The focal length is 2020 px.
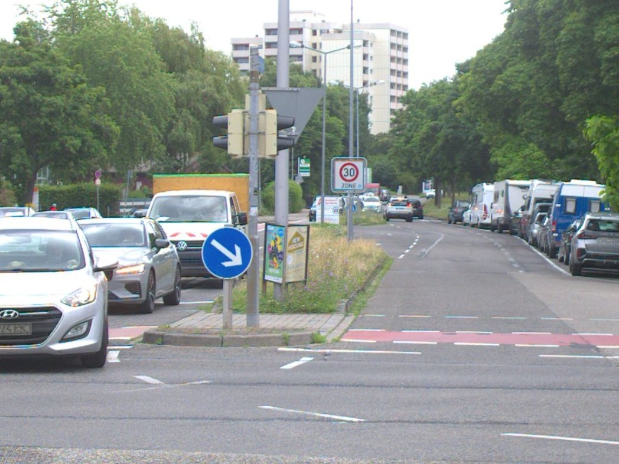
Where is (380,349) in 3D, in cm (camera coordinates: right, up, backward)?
(76, -125, -2181)

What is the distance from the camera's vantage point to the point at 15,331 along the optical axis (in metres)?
19.1

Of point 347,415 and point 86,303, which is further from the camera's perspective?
point 86,303

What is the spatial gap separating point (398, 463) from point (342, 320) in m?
15.4

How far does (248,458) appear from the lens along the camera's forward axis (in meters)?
11.7

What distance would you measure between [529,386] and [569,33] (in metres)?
31.4

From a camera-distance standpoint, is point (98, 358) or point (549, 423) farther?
point (98, 358)

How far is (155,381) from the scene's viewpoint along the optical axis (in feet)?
58.5

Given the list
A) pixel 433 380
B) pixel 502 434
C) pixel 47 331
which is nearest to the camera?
pixel 502 434

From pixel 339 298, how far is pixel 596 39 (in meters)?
17.0

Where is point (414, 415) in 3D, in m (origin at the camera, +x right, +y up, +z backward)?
(0.76, -1.33, -14.79)

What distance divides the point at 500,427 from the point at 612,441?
1046mm

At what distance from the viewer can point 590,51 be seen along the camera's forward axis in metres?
45.3

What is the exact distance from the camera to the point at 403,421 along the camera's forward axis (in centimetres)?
1422

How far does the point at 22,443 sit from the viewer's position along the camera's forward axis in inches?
501

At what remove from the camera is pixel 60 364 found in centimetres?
1965

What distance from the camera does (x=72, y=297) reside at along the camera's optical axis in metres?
19.5

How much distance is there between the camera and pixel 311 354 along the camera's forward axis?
21.2m

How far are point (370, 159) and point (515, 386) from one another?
126 ft

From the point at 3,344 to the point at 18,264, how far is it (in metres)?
1.19

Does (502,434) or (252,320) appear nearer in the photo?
(502,434)

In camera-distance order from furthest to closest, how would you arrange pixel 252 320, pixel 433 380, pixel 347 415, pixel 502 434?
pixel 252 320 > pixel 433 380 > pixel 347 415 > pixel 502 434

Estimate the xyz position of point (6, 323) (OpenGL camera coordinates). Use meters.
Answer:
(-2.90, -0.87, -19.31)
